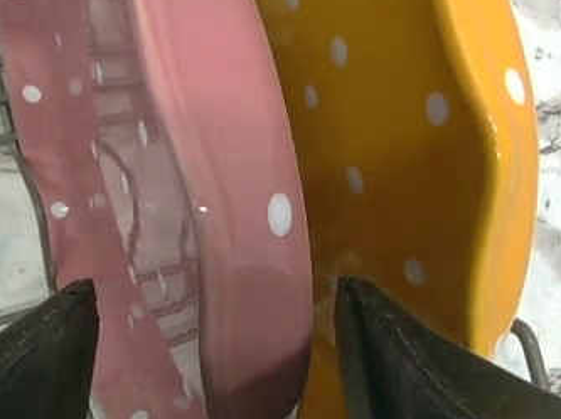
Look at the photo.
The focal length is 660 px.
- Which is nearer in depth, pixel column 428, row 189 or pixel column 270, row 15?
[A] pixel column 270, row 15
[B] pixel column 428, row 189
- B
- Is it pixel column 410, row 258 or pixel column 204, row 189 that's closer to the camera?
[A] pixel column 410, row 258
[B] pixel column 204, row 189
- B
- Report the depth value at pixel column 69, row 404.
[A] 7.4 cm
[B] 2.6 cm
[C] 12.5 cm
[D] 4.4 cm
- C
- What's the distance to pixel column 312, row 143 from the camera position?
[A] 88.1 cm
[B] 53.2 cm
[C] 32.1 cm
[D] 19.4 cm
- D
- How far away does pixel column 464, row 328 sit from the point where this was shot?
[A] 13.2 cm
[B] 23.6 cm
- A
